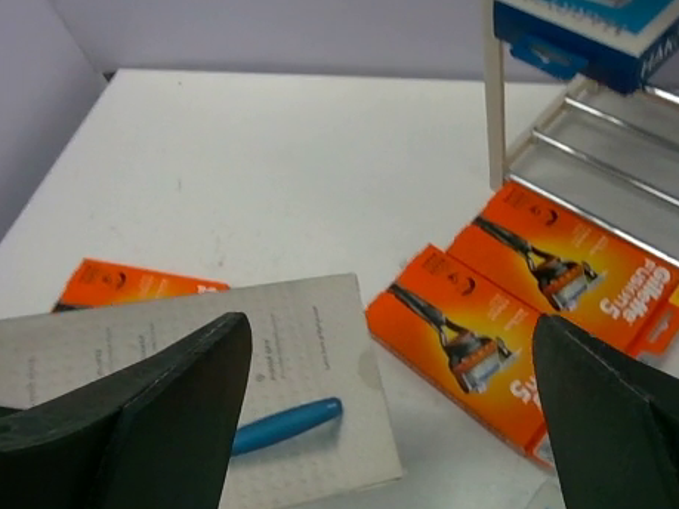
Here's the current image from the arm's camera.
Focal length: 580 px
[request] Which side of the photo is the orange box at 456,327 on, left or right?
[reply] right
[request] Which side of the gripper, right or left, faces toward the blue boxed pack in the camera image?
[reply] right
